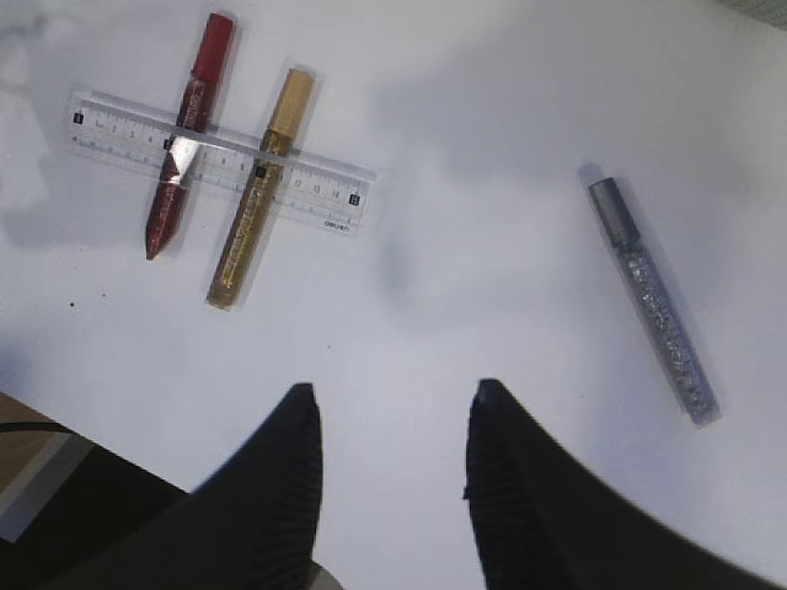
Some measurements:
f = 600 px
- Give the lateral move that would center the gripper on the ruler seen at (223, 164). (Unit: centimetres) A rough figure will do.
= left by 8
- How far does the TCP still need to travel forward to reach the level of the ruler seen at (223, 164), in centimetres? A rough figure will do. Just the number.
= 21
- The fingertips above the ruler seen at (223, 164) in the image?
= no
